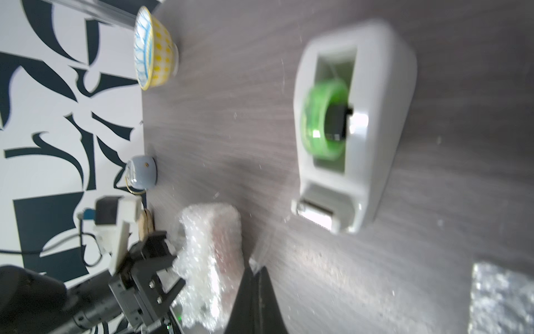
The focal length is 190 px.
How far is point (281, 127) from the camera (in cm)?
19.7
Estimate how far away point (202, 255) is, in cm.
19.8
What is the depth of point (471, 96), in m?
0.10
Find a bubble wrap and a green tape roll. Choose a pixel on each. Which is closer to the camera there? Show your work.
Bubble wrap: pixel (208, 262), depth ≈ 19.9 cm
Green tape roll: pixel (329, 93), depth ≈ 10.6 cm
Depths: 10.6 < 19.9
Closer to the camera: green tape roll
